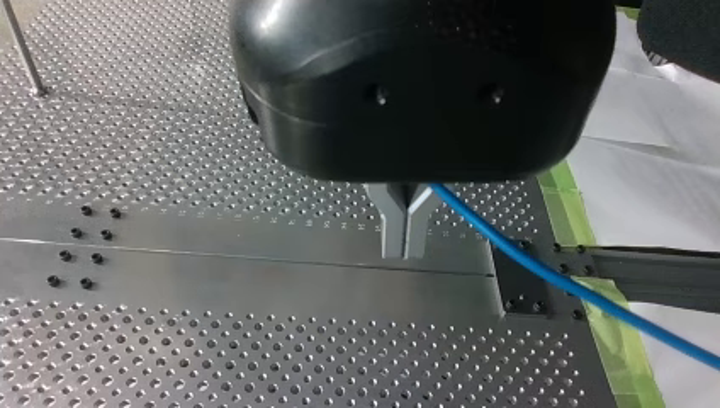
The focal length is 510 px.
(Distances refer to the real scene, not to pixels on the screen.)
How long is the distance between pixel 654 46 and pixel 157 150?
92.8cm

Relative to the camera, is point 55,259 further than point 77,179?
No

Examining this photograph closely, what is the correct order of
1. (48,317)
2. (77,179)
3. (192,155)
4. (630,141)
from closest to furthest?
(48,317)
(77,179)
(192,155)
(630,141)

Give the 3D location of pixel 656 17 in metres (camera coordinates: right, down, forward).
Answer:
(0.549, -0.382, 0.977)

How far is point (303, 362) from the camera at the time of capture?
477 millimetres

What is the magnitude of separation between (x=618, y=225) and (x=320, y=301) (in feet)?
1.29

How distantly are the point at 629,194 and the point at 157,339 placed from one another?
60.2cm

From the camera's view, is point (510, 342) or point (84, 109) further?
point (84, 109)

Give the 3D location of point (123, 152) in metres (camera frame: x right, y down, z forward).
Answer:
(-0.290, -0.081, 0.619)

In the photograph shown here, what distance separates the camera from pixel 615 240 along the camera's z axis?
0.63 meters

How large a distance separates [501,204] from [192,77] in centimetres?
46.0

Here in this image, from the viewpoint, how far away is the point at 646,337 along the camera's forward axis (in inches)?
21.33

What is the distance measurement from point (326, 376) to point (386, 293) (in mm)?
110

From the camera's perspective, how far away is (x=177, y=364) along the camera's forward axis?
0.46m

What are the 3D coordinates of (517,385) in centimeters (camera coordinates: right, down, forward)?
(14.3, 15.6, 49.0)

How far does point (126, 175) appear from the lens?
0.59 meters

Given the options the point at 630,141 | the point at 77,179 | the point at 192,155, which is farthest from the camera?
the point at 630,141

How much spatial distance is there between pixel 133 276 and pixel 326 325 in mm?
198

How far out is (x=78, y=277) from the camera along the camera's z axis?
19.80 inches

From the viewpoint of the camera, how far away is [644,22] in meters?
1.00

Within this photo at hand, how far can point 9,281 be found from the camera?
49.1 cm

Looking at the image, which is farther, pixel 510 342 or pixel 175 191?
pixel 175 191

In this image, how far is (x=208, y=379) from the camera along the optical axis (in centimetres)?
45.5
